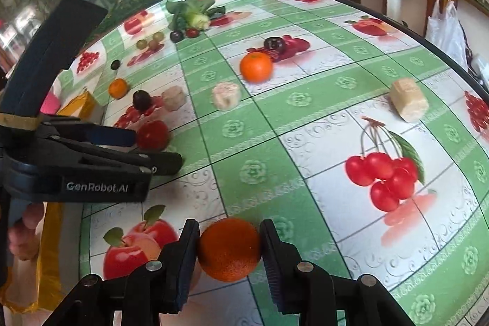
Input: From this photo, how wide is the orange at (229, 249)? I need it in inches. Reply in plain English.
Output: The estimated width of the orange at (229, 249) is 1.2 inches.
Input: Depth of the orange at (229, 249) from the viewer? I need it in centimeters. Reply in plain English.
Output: The camera sees the orange at (229, 249) at a depth of 9.9 centimeters.
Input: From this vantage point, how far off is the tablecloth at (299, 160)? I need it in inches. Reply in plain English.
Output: The camera is separated from the tablecloth at (299, 160) by 6.0 inches.
